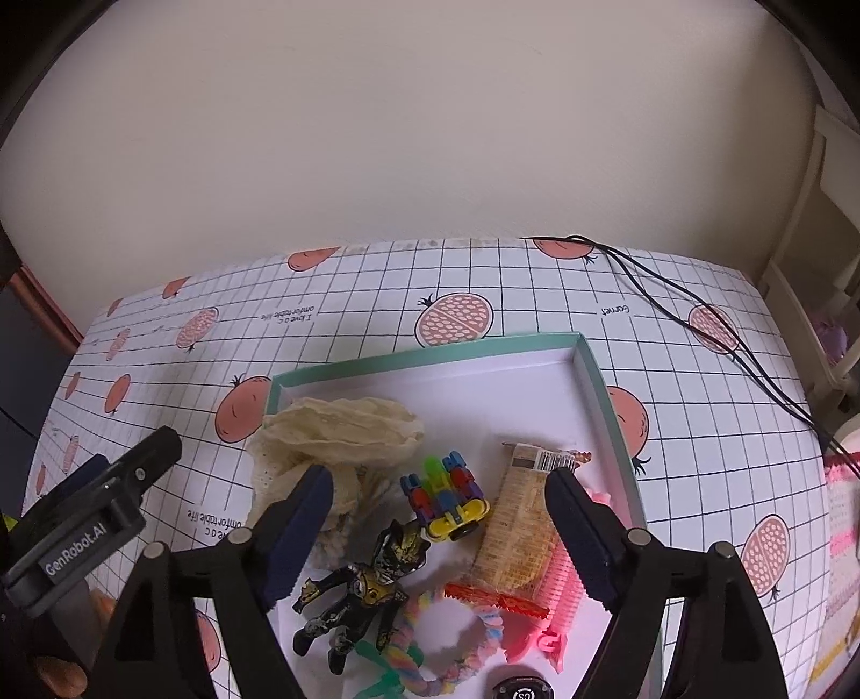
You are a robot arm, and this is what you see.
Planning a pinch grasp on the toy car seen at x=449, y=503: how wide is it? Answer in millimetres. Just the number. 36
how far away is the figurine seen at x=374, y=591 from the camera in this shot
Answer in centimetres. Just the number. 14.7
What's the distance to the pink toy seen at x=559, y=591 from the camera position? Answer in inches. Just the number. 5.5
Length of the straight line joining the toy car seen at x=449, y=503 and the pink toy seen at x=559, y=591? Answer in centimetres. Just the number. 7.8
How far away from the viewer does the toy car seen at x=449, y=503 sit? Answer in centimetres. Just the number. 15.9
